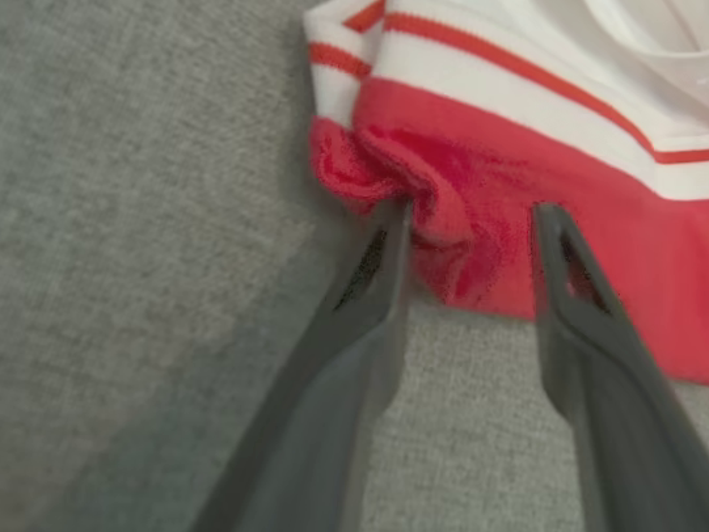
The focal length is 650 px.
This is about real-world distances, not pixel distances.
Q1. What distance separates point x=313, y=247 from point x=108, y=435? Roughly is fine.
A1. Best guess: 4 centimeters.

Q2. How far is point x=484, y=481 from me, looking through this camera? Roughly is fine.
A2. About 12 centimeters.

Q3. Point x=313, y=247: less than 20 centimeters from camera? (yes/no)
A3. Yes

